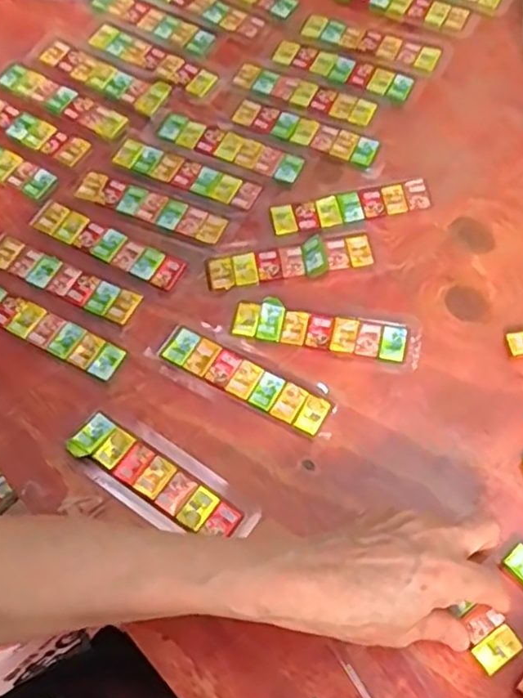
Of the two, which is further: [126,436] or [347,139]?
[347,139]

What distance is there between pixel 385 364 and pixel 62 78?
14.25 inches

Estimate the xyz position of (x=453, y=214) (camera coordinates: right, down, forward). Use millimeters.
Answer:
(146, -101, 487)

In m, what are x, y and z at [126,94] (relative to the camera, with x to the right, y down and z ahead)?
(-0.108, -0.205, 0.559)

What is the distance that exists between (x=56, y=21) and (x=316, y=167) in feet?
0.949

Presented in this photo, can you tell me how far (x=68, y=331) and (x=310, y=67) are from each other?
301 millimetres

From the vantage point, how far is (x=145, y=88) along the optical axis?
1.836 ft

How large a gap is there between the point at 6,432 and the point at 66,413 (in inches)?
1.60

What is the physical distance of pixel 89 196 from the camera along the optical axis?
1.671ft

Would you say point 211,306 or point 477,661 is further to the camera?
point 211,306

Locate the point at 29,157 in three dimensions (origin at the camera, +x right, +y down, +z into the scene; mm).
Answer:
(-180, -147, 536)

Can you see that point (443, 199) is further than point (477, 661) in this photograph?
Yes

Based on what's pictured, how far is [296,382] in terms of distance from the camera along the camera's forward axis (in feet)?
1.406

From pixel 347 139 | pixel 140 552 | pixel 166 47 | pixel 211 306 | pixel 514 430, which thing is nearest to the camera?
pixel 140 552

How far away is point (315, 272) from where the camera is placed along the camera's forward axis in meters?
0.466

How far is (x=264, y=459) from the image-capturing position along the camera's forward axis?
0.410 m

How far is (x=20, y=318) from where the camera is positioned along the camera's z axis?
466mm

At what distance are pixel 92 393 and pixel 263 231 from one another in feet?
0.550

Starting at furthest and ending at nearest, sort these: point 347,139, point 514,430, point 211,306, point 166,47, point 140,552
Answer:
point 166,47
point 347,139
point 211,306
point 514,430
point 140,552

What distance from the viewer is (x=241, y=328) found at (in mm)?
447

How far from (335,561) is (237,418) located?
0.441 feet

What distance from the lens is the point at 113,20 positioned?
601mm

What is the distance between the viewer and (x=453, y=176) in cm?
50.2
